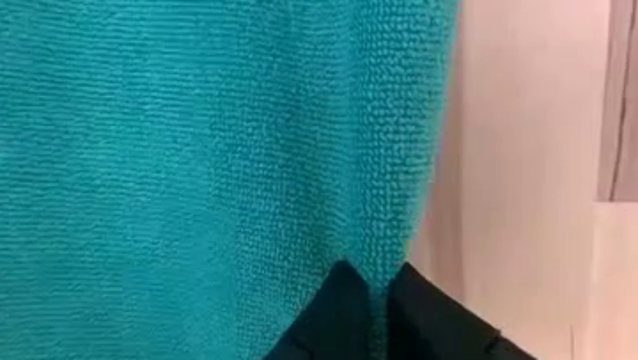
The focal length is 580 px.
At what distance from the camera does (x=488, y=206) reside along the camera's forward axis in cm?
13.6

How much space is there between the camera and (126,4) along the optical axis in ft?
0.397

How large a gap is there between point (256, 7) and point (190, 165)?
3.6 centimetres

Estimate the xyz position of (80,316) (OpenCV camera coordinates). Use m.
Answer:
(-0.052, 0.030, 0.124)

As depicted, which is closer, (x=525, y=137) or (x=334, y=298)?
(x=334, y=298)

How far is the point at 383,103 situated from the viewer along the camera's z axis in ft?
0.351

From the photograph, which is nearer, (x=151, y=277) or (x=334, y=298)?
(x=334, y=298)

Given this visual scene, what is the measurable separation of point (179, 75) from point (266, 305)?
0.170 ft

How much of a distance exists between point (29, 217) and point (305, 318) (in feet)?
0.244

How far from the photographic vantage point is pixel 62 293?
0.123 meters

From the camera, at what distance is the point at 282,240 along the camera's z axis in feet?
0.390

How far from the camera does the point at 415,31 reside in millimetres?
106

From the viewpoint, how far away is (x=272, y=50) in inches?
4.69

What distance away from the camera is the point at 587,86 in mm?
137

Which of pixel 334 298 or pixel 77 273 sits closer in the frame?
pixel 334 298

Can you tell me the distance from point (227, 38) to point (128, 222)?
4.5cm

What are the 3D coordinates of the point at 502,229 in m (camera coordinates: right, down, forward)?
(0.044, 0.012, 0.137)

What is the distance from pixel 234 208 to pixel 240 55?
32 mm

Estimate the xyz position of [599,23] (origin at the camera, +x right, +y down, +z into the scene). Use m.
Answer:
(0.067, -0.037, 0.136)

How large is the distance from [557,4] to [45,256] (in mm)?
129

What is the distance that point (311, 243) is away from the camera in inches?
4.64
